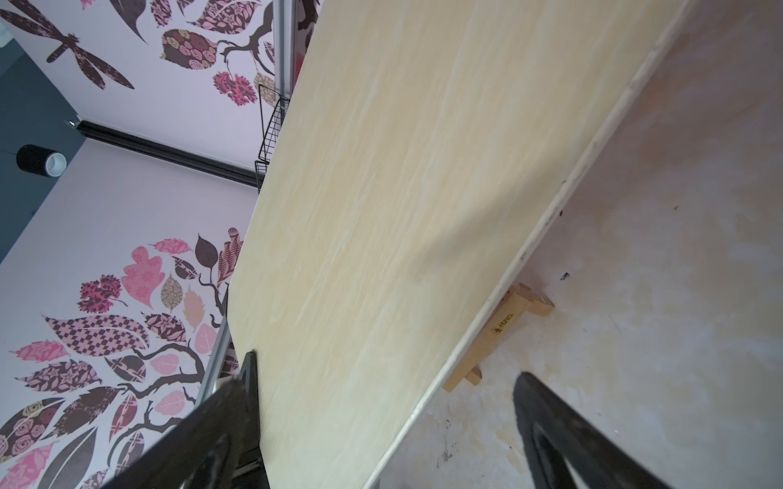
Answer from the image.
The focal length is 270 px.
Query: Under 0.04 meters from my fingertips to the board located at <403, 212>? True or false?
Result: False.
